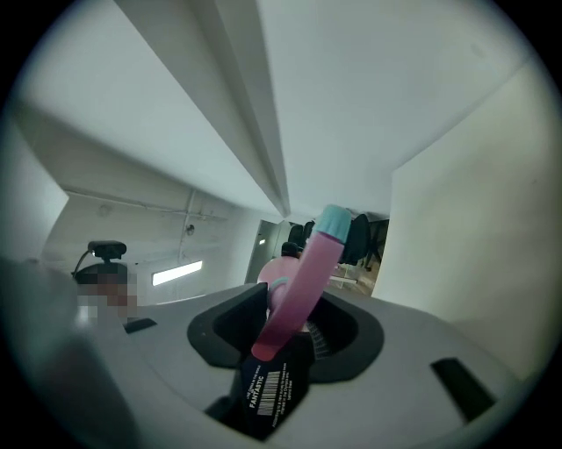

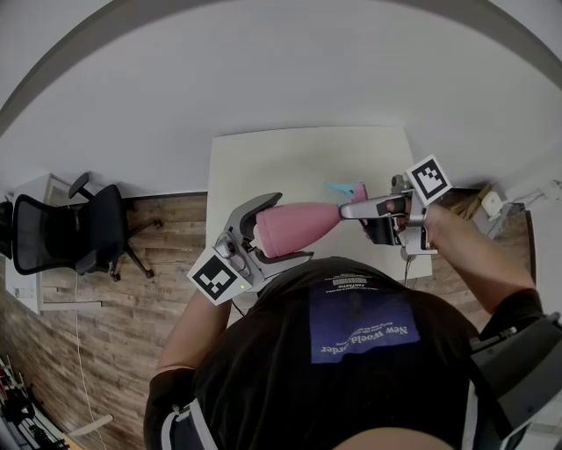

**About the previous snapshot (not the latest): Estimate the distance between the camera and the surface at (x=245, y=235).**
356.4 cm.

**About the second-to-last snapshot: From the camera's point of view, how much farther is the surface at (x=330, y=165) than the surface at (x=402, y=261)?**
35.6 cm.

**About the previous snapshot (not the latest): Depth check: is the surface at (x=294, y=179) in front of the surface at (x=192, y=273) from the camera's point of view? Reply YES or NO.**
YES.

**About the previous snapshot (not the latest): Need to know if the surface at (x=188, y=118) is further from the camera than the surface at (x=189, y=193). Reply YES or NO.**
NO.

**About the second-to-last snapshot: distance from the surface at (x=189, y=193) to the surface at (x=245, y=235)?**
183.0 cm.

